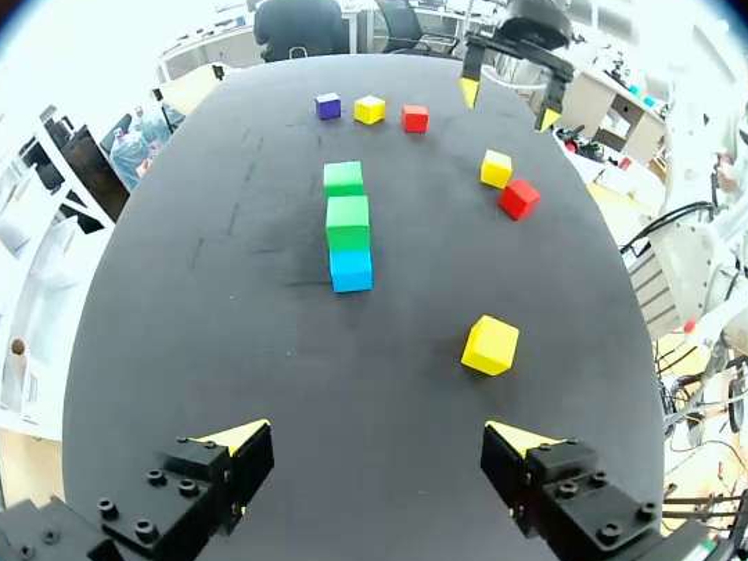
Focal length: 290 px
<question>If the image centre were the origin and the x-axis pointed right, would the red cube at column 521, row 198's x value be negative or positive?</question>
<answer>positive</answer>
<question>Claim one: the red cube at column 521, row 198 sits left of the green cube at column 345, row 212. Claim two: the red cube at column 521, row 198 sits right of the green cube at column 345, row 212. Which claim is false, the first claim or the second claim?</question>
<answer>the first claim</answer>
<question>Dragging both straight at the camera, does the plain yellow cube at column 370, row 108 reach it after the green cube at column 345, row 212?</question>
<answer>yes</answer>
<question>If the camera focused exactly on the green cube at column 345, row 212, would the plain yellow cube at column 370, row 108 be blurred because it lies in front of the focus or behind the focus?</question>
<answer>behind the focus</answer>
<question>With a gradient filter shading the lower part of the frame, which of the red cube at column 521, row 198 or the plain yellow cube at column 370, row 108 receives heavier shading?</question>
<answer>the red cube</answer>
